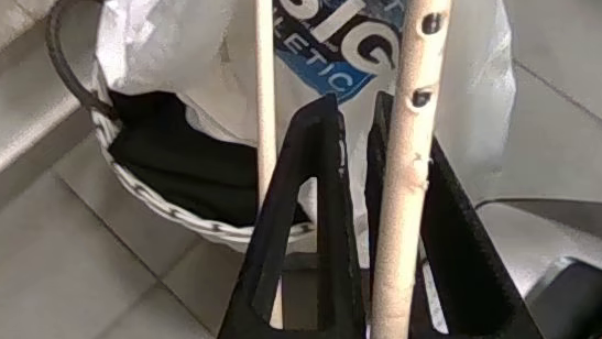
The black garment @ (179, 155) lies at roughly 67.6 cm from the camera.
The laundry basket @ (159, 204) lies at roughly 65.8 cm from the camera.
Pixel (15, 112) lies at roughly 91.7 cm from the camera.
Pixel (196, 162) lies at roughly 67.4 cm from the camera.
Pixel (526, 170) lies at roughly 102.0 cm from the camera.
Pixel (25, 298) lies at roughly 95.3 cm from the camera.
